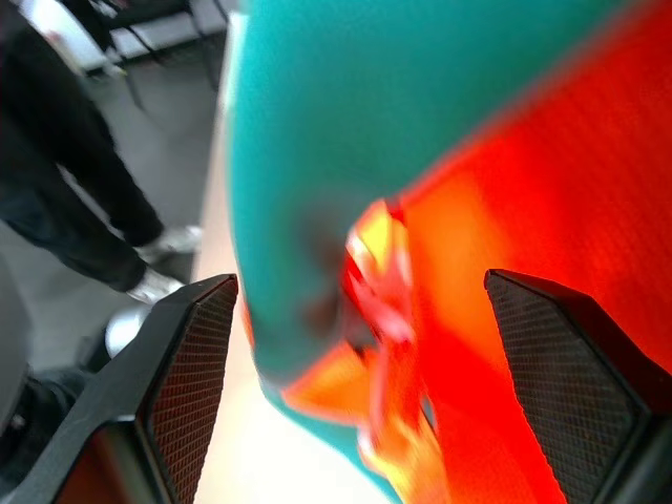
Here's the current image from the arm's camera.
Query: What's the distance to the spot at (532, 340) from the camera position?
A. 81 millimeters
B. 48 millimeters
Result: A
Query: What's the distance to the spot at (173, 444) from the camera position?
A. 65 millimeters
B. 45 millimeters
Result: A
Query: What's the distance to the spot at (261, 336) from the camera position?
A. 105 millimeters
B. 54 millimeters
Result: A
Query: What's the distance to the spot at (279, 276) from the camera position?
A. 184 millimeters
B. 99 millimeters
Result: B
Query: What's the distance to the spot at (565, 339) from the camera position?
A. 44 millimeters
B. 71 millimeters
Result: B
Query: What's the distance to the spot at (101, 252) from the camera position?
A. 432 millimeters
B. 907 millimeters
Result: B
